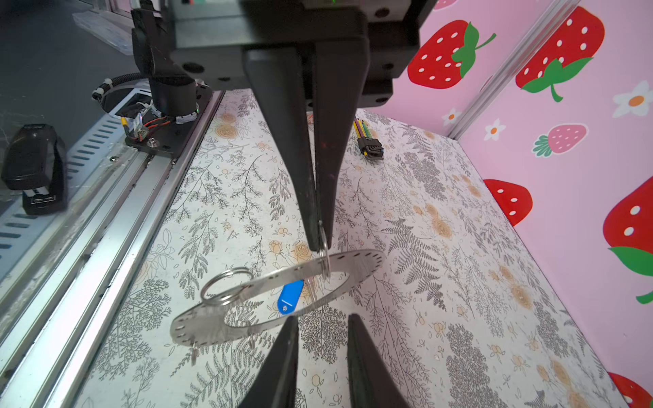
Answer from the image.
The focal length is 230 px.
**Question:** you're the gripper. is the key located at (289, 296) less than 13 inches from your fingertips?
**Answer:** Yes.

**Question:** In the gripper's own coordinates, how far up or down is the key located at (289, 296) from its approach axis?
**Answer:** Down by 5.4 inches.

